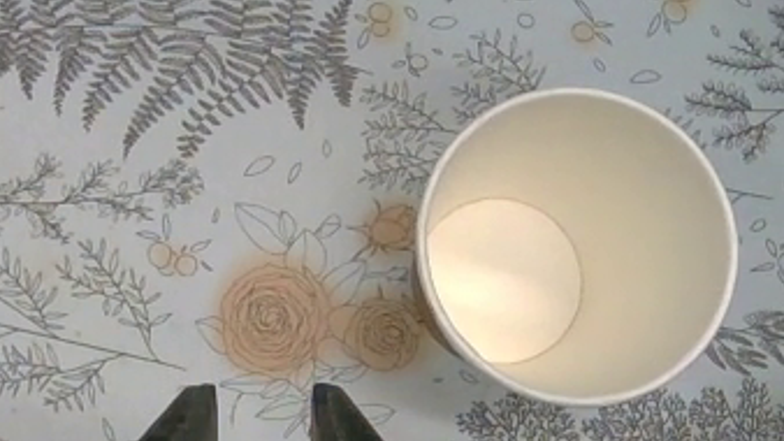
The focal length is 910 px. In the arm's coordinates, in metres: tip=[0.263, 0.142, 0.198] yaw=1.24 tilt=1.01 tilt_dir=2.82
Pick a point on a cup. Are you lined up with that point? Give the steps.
Cup: at (576, 214)
Spot straight below the gripper: (272, 411)
Offset right in the image ≈ 0.107 m
Offset up in the image ≈ 0.068 m
Image right, in the arm's axes = (cos(yaw), sin(yaw)) = (cos(1.24), sin(1.24)) = (0.325, 0.946)
Image up, in the arm's axes = (-sin(yaw), cos(yaw)) = (-0.946, 0.325)
Move = offset right × image right + offset up × image up = 0.107 × (0.325, 0.946) + 0.068 × (-0.946, 0.325) = (-0.030, 0.123) m
New position = tip + move = (0.263, 0.142) + (-0.030, 0.123) = (0.233, 0.265) m
Length of the move = √((-0.030)² + 0.123²) = 0.127 m
Lined up (within 0.02 m)? 0.127 ≥ 0.02, so no
